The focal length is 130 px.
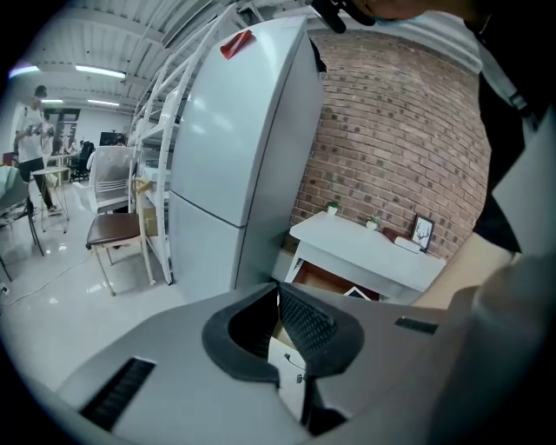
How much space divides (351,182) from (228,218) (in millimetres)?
740

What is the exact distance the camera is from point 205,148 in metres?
0.392

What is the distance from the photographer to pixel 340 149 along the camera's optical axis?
723 mm

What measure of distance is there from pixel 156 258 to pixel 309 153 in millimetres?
1510

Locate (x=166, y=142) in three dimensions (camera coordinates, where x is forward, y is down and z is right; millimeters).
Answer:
(466, -381, -531)

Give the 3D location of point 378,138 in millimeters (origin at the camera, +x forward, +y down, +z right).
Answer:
(605, -503, 623)

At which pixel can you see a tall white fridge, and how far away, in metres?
[243,148], 0.329 metres

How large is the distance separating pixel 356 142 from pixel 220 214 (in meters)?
0.863

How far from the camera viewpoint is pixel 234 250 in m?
0.411

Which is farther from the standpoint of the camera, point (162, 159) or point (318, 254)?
point (162, 159)

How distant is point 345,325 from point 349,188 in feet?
2.800

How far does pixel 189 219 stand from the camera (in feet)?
1.607

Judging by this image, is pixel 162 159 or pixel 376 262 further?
pixel 162 159

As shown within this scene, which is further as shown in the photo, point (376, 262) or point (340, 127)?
point (340, 127)

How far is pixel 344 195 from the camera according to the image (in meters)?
0.766

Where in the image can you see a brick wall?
[400,148]

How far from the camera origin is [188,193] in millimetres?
465

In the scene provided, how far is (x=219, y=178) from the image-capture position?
0.381m

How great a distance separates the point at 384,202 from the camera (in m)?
0.661
